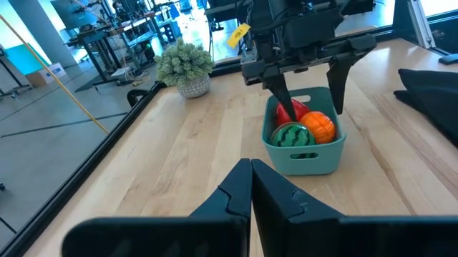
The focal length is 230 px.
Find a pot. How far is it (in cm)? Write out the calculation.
Location: (194, 87)
Edges: (180, 94), (209, 82)
Size in pixels = sqrt((209 - 180)^2 + (94 - 82)^2) = 31 px
Real size: about 8.3 cm
Distance = focal length * real size / size in pixels = 230 * 8.3 / 31 = 61.6 cm
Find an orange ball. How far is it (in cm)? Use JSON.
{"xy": [320, 127], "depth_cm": 32.0}
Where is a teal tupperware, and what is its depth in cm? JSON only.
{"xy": [304, 160], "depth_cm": 29.3}
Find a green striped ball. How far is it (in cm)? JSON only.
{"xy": [290, 135], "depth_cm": 29.7}
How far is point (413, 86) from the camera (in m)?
0.369
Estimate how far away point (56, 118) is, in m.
3.381
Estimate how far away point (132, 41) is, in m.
3.923
